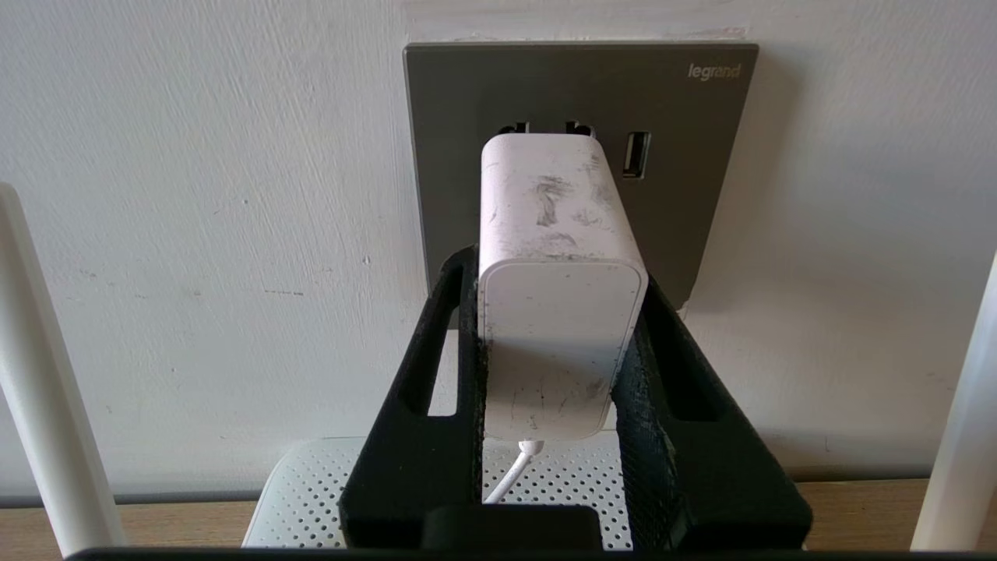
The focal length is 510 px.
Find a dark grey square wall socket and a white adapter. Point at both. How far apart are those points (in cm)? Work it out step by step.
Dark grey square wall socket: at (652, 96), depth ~ 12.9 cm
White adapter: at (562, 273), depth ~ 8.7 cm
Difference across the image ~ 5.4 cm
Depth difference = 12.9 - 8.7 = 4.2 cm
Total distance = sqrt(difference across the image**2 + depth difference**2) = sqrt(5.4**2 + 4.2**2) = 6.8 cm
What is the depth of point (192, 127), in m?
0.141
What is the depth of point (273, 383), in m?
0.193
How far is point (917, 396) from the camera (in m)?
0.213
